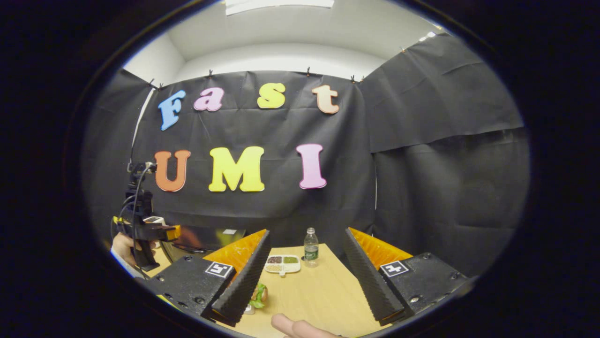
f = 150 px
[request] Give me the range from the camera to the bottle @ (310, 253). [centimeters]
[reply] About 55.7 centimeters.
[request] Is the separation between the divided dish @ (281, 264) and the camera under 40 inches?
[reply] Yes
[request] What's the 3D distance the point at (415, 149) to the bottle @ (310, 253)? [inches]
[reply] Close to 31.0 inches.
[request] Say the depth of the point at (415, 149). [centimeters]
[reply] Around 64.3 centimeters.
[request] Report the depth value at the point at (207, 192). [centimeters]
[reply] Its depth is about 83.3 centimeters.
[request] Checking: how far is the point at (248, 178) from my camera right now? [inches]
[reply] Depth: 35.4 inches.
